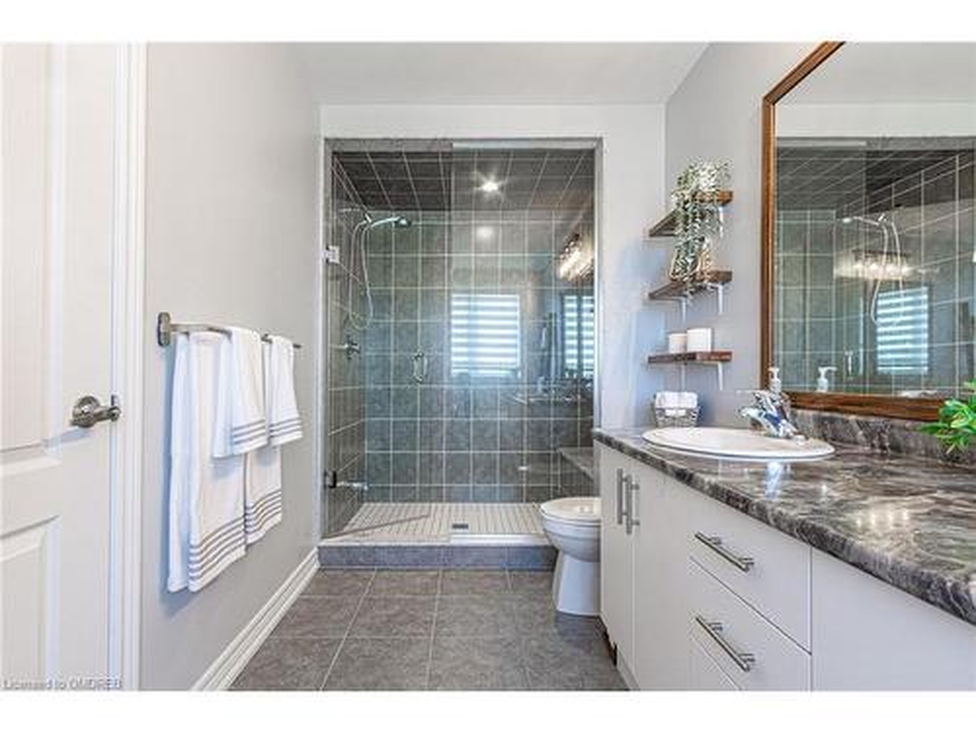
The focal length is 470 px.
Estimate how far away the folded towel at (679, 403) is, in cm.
217.0
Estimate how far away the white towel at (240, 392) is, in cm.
142.8
